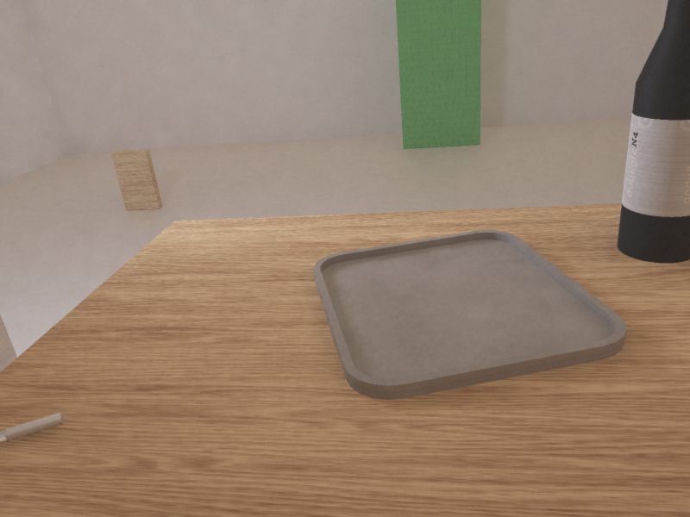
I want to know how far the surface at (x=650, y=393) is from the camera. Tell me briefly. The camera is separated from the surface at (x=650, y=393) by 31.7 centimeters.
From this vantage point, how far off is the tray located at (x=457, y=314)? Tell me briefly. The distance between the lens and the tray located at (x=457, y=314) is 40.7 centimeters.
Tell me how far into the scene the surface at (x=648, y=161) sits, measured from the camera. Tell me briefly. In this image, the depth of the surface at (x=648, y=161) is roughly 43.4 centimeters.
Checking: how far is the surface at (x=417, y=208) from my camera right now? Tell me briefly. The surface at (x=417, y=208) sits 249.0 centimeters from the camera.
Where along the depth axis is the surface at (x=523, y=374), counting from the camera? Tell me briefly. From the viewpoint of this photo, the surface at (x=523, y=374) is 34.2 centimeters away.
